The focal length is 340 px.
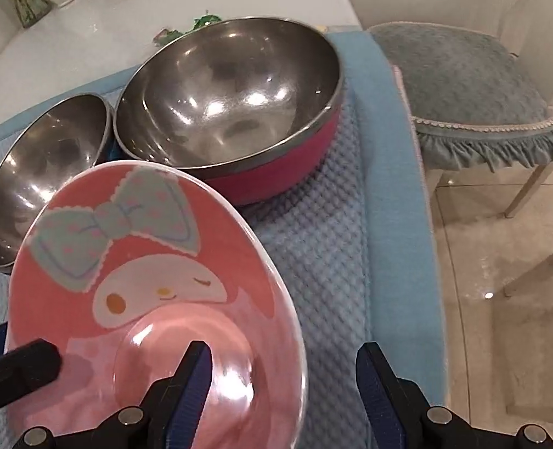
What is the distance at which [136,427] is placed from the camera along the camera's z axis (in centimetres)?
6.5

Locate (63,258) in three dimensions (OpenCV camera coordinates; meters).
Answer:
(-0.099, 0.013, 0.134)

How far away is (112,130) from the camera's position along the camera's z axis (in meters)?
0.156

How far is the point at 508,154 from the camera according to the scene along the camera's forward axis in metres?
0.570

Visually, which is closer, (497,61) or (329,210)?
(329,210)

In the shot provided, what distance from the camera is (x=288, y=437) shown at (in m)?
0.083

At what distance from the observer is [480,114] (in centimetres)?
57.9

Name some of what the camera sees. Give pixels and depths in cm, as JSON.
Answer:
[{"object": "pink bowl", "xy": [144, 303], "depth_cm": 16.3}]

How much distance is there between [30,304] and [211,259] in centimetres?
9.2

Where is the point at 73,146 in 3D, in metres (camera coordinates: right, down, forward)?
(-0.131, -0.054, 0.188)

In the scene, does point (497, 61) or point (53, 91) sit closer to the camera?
point (53, 91)

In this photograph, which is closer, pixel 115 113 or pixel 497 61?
pixel 115 113

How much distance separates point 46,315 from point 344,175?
17.1 centimetres

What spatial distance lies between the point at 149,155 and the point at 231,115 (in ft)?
0.194

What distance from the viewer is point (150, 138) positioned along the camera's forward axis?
0.576 feet

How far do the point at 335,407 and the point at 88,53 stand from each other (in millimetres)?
477

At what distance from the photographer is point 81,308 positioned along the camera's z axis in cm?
14.6

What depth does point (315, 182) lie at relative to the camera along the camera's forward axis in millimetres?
187
